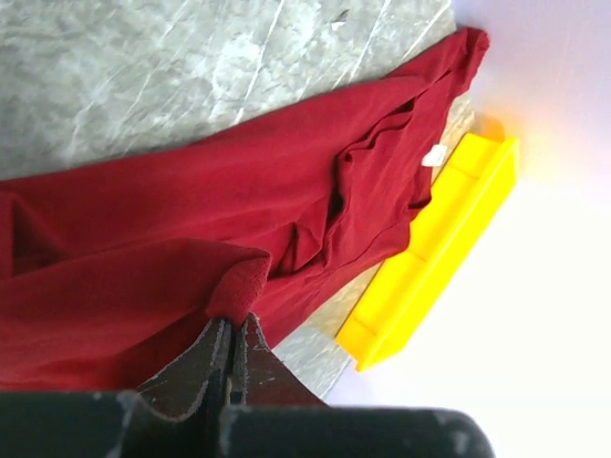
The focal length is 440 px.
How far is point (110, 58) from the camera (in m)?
0.172
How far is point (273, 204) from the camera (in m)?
0.291
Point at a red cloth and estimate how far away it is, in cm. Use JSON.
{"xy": [91, 273], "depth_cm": 15.9}
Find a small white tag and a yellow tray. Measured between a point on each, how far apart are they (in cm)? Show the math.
Small white tag: pixel (435, 157), depth ≈ 48.6 cm
Yellow tray: pixel (474, 183), depth ≈ 55.0 cm
Offset in the image plane ≈ 7.8 cm
Depth offset = 55.0 − 48.6 = 6.4 cm
Total distance = √(offset in the image plane² + depth offset²) = √(7.8² + 6.4²) = 10.1 cm
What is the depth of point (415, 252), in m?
0.585
